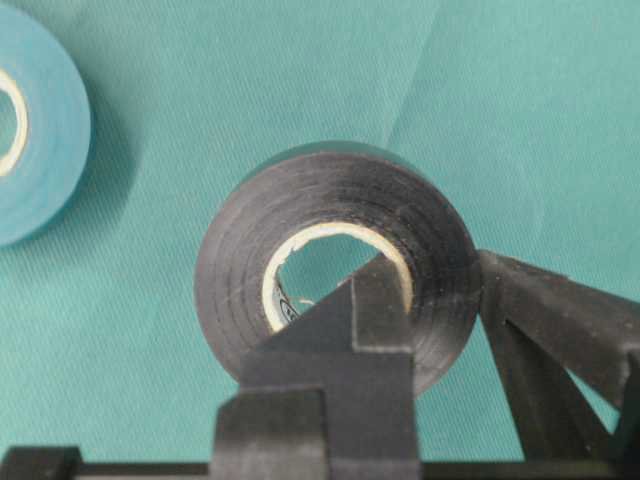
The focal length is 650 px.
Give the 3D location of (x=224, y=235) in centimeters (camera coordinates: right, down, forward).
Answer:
(-2.2, -0.3, 15.5)

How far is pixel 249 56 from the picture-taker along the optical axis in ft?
0.726

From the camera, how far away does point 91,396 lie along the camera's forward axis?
0.682 feet

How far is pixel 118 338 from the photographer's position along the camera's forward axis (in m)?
0.210

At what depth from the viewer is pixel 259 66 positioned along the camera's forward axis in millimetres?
222

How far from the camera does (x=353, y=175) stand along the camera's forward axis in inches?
6.01

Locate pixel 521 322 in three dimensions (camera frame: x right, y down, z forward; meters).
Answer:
(0.044, 0.016, 0.138)

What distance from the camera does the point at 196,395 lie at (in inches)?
8.48

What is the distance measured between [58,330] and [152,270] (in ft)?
0.113

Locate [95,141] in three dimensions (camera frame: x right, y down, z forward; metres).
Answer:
(-0.070, -0.034, 0.207)

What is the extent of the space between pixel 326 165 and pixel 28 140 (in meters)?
0.094

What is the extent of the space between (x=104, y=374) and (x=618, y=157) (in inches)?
8.13

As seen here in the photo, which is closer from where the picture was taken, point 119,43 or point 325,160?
point 325,160

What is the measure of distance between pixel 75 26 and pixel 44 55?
0.080 ft

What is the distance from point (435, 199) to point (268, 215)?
0.040 meters

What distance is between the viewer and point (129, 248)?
21.1 centimetres

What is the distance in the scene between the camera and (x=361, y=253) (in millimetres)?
230

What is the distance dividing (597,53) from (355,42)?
9.8 cm

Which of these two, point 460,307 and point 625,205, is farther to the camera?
point 625,205

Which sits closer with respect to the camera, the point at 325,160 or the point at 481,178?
the point at 325,160

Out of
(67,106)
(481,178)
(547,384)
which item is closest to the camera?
(547,384)

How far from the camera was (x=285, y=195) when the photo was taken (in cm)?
15.3

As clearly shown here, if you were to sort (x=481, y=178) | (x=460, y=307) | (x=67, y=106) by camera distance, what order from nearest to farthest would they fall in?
(x=460, y=307), (x=67, y=106), (x=481, y=178)
